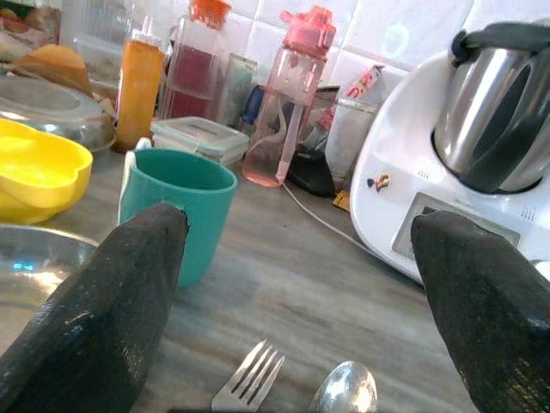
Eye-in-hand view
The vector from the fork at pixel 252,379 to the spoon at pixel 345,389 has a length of 5.7 centimeters.
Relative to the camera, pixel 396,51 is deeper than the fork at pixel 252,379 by 42.9 centimeters.
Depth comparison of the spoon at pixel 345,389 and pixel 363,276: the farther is pixel 363,276.
